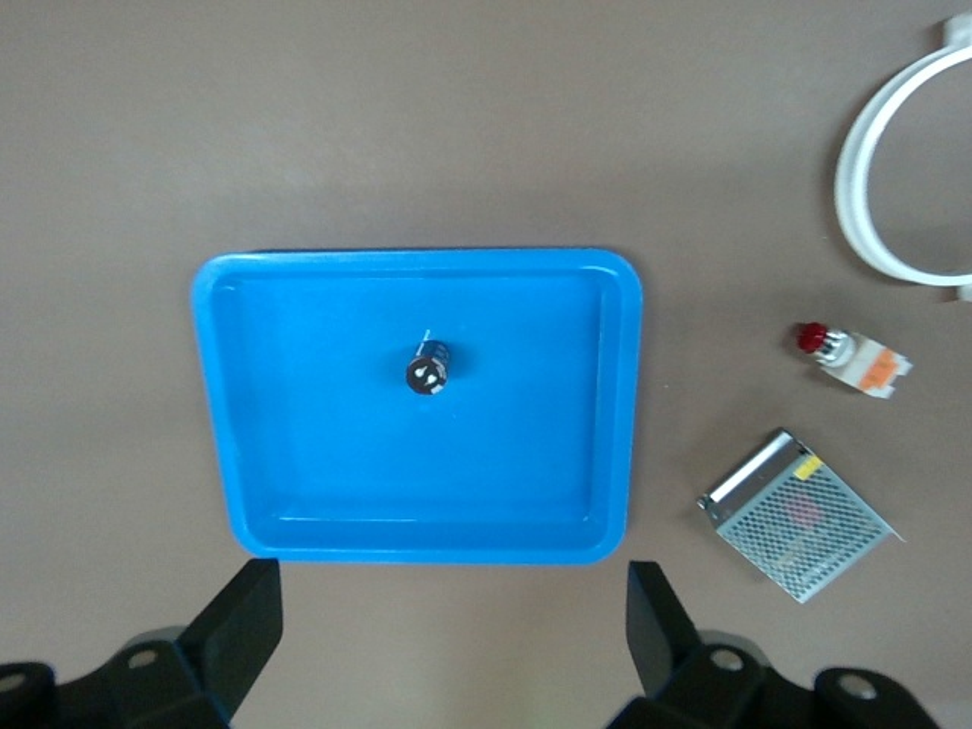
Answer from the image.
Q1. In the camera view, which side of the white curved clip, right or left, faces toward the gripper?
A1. Left.

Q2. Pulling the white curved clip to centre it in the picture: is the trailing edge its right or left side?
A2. Right.

